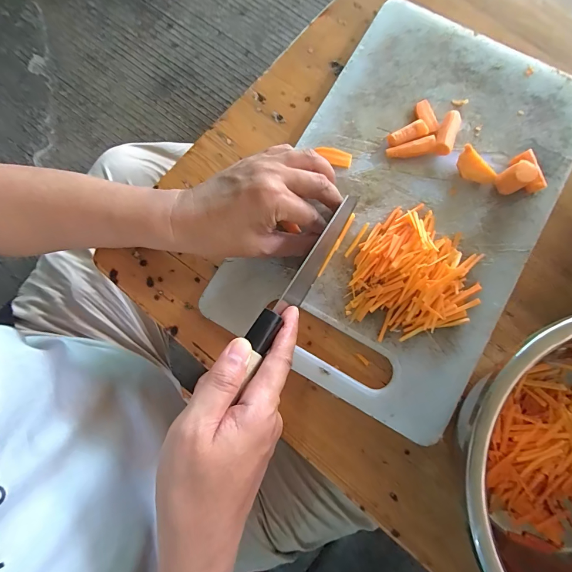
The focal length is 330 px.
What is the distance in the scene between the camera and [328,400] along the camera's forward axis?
0.301 metres

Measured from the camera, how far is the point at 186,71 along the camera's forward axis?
1077 millimetres

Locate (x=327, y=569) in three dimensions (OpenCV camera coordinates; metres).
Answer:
(0.106, 0.716, 0.823)

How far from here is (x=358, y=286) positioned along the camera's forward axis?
1.015ft

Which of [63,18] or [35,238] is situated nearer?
[35,238]

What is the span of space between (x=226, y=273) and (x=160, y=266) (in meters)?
0.071

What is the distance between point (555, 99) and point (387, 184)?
199 millimetres

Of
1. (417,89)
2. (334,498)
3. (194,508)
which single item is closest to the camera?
(194,508)

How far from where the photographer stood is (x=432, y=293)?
0.963 ft

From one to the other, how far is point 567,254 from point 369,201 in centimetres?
20.5

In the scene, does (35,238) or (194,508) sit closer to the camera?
(194,508)

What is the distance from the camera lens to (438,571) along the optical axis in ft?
0.928

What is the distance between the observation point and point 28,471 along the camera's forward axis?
0.722ft

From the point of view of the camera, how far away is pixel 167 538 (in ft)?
0.601

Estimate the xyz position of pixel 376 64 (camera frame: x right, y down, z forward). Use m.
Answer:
(0.095, -0.233, 0.348)

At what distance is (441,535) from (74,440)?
0.325 metres

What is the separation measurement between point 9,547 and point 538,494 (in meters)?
0.390

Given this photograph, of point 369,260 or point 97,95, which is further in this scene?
point 97,95

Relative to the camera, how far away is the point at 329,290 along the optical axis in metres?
0.312

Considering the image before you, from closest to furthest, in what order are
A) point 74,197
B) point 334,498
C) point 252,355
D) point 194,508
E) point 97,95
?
point 194,508 → point 252,355 → point 74,197 → point 334,498 → point 97,95

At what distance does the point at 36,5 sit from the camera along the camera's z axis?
3.825ft

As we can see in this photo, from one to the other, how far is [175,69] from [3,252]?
1.023 metres

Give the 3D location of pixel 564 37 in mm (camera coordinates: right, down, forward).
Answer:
(311, -278, 369)
